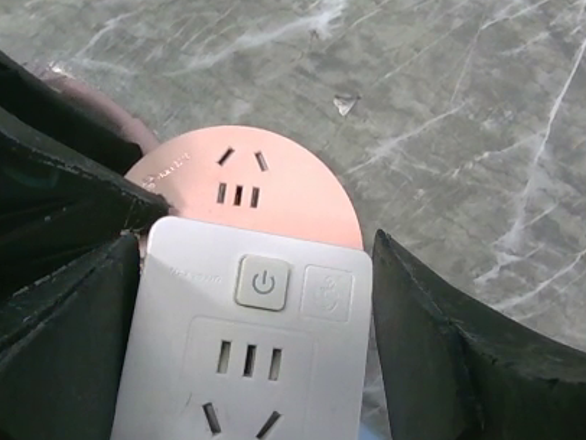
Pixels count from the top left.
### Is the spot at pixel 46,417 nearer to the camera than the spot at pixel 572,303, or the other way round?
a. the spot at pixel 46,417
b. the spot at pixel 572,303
a.

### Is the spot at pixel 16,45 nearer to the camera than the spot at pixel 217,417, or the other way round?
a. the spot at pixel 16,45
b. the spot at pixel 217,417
b.

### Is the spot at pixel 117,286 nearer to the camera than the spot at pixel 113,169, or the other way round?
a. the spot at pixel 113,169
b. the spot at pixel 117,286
b.

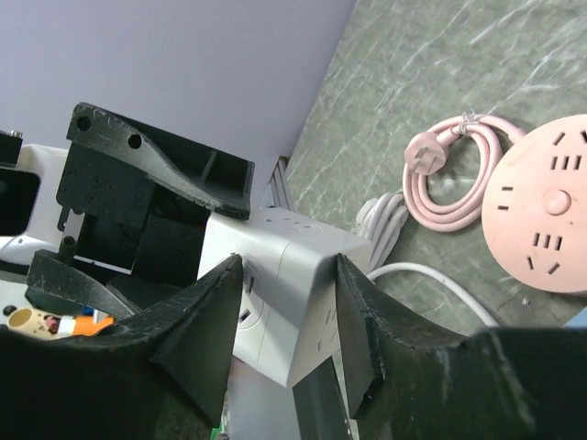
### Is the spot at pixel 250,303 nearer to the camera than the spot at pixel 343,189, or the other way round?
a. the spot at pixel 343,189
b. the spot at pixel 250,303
b.

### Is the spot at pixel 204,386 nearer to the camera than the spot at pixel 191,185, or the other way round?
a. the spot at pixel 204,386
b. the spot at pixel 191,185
a.

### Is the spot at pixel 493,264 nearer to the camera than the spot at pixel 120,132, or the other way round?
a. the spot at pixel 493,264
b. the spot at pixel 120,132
b.

